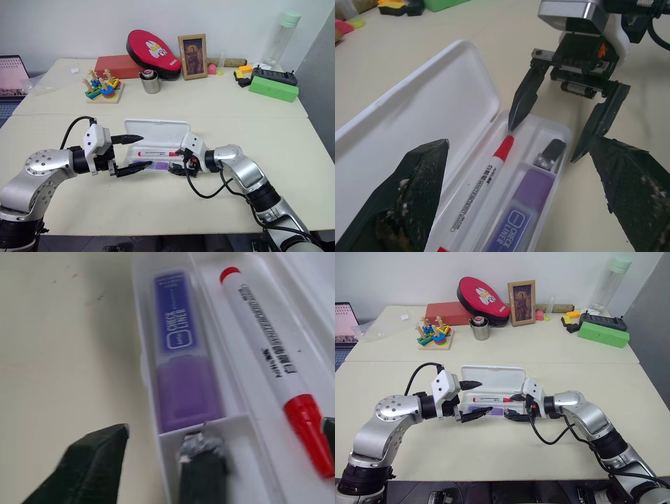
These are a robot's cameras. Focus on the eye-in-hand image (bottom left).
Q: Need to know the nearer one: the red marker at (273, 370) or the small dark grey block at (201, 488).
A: The small dark grey block, by the look of it.
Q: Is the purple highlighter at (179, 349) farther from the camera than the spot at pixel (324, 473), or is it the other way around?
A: The purple highlighter at (179, 349) is deeper.
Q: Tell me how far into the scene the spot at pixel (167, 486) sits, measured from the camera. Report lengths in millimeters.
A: It's 123 mm away.
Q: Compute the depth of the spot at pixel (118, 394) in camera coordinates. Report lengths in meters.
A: It's roughly 0.171 m from the lens.
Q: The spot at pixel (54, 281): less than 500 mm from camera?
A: yep
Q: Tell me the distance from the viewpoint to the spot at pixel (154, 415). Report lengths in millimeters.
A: Roughly 139 mm.
